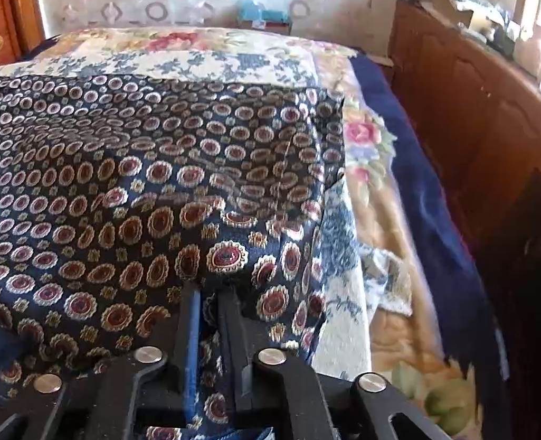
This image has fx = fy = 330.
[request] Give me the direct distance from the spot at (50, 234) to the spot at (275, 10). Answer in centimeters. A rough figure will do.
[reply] roughly 207 centimeters
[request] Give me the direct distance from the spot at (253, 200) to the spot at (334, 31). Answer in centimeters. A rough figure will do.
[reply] roughly 210 centimeters
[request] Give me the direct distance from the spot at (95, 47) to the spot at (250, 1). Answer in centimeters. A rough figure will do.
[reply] roughly 113 centimeters
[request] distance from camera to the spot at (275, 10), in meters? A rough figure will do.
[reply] roughly 1.75 meters
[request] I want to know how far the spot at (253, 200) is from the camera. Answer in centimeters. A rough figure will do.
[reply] roughly 20 centimeters
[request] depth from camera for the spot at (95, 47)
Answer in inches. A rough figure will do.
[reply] roughly 41 inches
